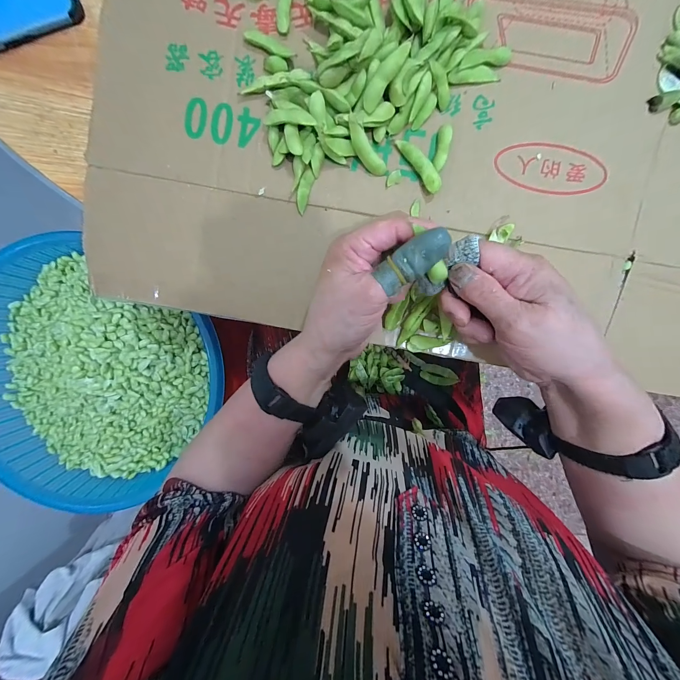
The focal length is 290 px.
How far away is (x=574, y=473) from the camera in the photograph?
0.263m

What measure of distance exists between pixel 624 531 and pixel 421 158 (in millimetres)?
358

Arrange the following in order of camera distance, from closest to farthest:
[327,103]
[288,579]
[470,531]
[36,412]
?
1. [288,579]
2. [470,531]
3. [327,103]
4. [36,412]

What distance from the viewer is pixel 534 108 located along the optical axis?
0.254 m

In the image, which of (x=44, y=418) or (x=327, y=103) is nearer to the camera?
(x=327, y=103)

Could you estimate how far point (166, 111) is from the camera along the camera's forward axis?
26.0 cm

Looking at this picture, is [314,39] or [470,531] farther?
[314,39]

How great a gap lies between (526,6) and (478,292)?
0.267 metres

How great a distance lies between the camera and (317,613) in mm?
164

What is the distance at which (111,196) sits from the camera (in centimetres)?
26.4

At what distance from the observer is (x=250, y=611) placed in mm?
160

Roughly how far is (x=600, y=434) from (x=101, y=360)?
0.521 m

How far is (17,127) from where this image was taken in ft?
0.878

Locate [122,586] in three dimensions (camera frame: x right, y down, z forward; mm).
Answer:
(-139, 158, 186)

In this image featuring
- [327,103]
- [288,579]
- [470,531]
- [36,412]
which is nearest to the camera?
[288,579]

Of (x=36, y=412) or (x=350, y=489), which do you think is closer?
(x=350, y=489)

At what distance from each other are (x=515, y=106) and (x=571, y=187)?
8.7cm

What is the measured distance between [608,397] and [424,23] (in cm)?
30.8

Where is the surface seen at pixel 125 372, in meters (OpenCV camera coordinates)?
(-0.288, 0.044, 0.390)

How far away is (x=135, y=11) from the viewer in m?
0.253

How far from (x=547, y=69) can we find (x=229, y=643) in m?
0.468

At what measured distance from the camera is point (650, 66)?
24.6 centimetres

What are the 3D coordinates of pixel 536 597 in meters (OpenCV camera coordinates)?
(0.124, 0.163, 0.184)
